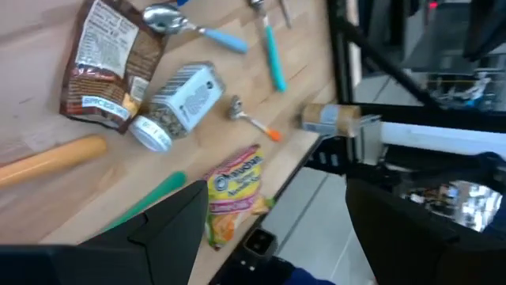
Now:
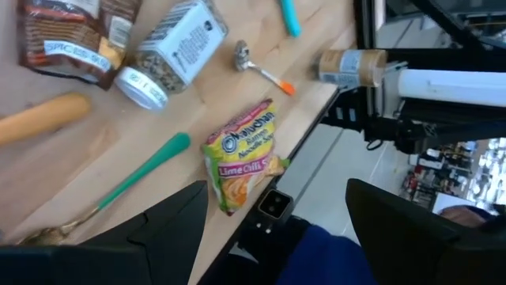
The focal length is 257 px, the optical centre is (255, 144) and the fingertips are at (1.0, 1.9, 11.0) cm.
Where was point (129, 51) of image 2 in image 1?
[143, 103]
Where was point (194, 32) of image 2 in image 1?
[199, 89]
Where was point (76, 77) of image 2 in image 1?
[98, 122]
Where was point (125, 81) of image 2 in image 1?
[139, 127]
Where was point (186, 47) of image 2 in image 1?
[191, 101]
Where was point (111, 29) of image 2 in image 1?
[133, 87]
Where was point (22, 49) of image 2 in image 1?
[63, 101]
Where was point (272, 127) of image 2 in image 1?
[259, 169]
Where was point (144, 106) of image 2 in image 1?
[151, 148]
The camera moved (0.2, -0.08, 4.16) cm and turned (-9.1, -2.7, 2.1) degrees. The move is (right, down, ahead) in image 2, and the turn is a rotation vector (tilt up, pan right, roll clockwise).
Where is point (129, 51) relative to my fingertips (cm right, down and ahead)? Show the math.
Same point in image 1: (143, 103)
Lens distortion: small
Corrected for the turn = (143, 103) rotated by (9.1, 2.7, -2.1) degrees = (151, 65)
Parallax in x = 151 - 129 = 22 px
Pixels from centre = 151 - 255 = -104 px
Depth = (focal length * move right - pixels from centre * move ahead) / parallax = (257 * 0.2 - (-104) * 4.16) / 22 = (51.4 - (-432.64)) / 22 = 484.04 / 22 = 22.0 cm
Right of the camera: about -10.9 cm
Down from the camera: about -8.1 cm
Offset = (right, down, depth) - fingertips = (-10.9, -8.1, 22.0) - (1.0, 1.9, 11.0) = (-11.9, -10.0, 11.0) cm
If I closed now, would that point be between the fingertips? no
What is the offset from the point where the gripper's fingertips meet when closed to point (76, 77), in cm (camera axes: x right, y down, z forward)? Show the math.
Same point in image 1: (98, 122)
Lens distortion: small
Corrected for the turn = (98, 122) rotated by (9.1, 2.7, -2.1) degrees = (109, 87)
Parallax in x = 109 - 76 = 33 px
Pixels from centre = 109 - 255 = -146 px
Depth = (focal length * move right - pixels from centre * move ahead) / parallax = (257 * 0.2 - (-146) * 4.16) / 33 = (51.4 - (-607.36)) / 33 = 658.76 / 33 = 20.0 cm
Right of the camera: about -14.2 cm
Down from the camera: about -5.3 cm
Offset = (right, down, depth) - fingertips = (-14.2, -5.3, 20.0) - (1.0, 1.9, 11.0) = (-15.2, -7.2, 9.0) cm
If I closed now, would that point be between the fingertips? no
